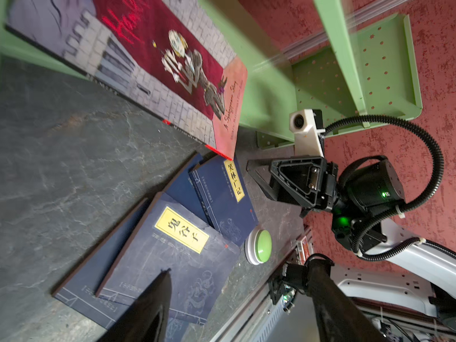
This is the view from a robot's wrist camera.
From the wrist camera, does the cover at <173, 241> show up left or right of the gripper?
Left.
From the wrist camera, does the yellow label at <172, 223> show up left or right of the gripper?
Left.
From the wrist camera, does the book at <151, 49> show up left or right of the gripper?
Left.
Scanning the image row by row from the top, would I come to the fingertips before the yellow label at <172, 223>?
No.
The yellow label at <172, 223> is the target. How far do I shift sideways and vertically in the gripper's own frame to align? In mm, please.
Left 101mm and down 104mm.
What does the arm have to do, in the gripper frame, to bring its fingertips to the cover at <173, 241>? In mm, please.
Left 99mm, down 127mm and forward 145mm.
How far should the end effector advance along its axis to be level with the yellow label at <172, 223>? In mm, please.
Approximately 155mm.
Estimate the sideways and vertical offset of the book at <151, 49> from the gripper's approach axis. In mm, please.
Left 79mm and up 100mm.
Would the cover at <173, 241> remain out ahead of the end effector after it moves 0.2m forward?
No.
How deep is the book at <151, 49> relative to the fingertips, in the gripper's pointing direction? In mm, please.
Approximately 132mm.
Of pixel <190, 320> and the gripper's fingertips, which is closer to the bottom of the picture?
Pixel <190, 320>.
